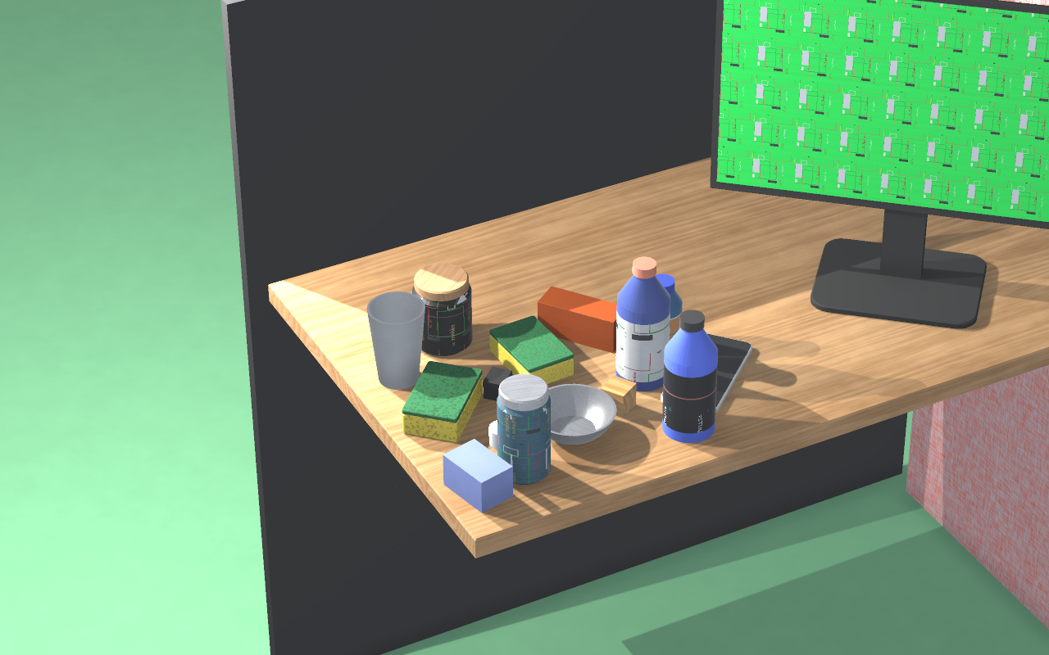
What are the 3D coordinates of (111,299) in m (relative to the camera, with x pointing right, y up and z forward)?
(-0.747, 0.051, 5.145)

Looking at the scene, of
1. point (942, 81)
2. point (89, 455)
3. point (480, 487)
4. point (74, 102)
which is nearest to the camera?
point (480, 487)

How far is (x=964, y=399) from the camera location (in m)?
4.425

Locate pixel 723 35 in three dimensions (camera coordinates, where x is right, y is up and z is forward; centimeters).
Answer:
(25.5, 37.4, 364.3)

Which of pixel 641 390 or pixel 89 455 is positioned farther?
pixel 89 455

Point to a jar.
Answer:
[524, 427]

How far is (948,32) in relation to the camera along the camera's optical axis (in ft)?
11.692

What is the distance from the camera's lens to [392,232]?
154.87 inches

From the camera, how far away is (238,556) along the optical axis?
4.546 meters

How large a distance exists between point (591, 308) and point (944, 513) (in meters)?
1.130

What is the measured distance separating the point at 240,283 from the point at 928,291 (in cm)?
176.4

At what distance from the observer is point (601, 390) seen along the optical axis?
3550mm

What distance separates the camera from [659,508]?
447.8 cm

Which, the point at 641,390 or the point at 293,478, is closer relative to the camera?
the point at 641,390

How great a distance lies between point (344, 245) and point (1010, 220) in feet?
2.965

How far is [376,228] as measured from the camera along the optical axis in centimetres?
391.8

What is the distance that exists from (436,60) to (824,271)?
592 mm

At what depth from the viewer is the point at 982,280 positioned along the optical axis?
12.438 feet

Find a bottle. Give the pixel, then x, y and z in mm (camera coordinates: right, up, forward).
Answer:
(690, 381), at (202, -66, 3465)
